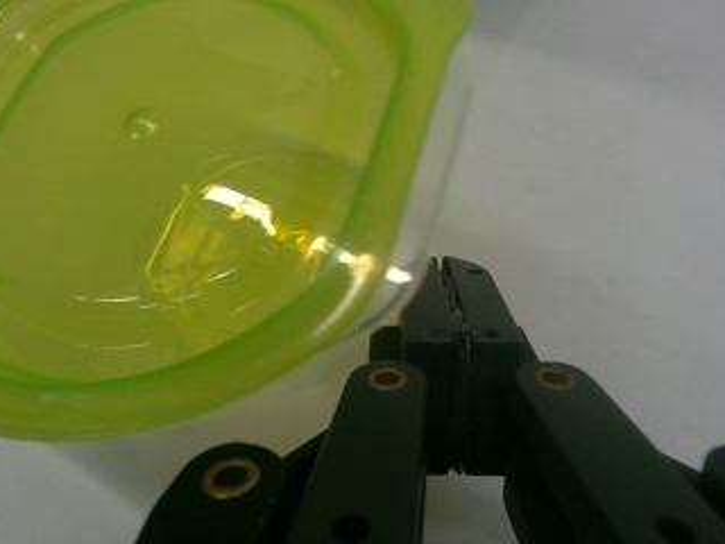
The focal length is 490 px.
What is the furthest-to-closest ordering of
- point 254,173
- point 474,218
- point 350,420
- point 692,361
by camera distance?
point 254,173 → point 474,218 → point 692,361 → point 350,420

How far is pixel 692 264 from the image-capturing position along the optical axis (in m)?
0.135

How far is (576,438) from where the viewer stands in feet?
0.187

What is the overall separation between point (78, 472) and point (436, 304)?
0.372ft

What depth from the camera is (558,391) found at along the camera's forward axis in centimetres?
6.6

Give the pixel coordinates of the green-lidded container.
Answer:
[161, 202]

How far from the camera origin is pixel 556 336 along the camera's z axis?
135mm

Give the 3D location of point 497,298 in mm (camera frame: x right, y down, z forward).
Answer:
(25, 5, 90)

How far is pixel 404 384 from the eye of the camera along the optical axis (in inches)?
2.76

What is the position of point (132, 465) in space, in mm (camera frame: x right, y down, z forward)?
(-61, 51, 135)

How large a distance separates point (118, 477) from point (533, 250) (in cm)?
13.1

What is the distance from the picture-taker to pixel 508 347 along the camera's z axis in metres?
0.076

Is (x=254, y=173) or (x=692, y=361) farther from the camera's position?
(x=254, y=173)

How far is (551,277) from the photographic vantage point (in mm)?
141

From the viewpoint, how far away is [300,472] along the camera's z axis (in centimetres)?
6.4

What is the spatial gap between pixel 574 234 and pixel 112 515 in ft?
0.495

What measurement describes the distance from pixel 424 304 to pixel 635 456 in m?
0.044

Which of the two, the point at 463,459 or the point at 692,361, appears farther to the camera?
the point at 692,361
